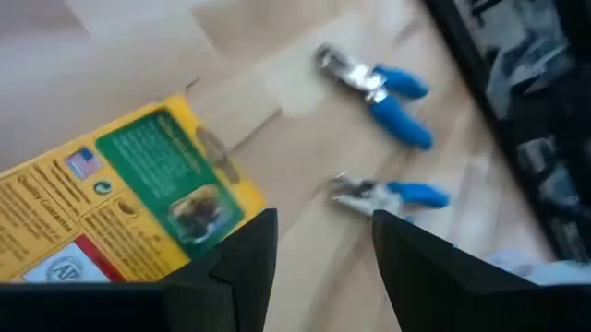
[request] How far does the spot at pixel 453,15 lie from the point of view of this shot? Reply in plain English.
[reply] The depth at the spot at pixel 453,15 is 407 mm.
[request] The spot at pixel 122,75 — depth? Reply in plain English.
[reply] The image puts the spot at pixel 122,75 at a depth of 133 mm.
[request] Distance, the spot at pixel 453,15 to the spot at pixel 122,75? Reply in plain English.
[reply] Straight-line distance, the spot at pixel 453,15 to the spot at pixel 122,75: 435 mm.
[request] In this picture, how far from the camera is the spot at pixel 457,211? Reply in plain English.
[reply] From where the picture was taken, the spot at pixel 457,211 is about 313 mm away.
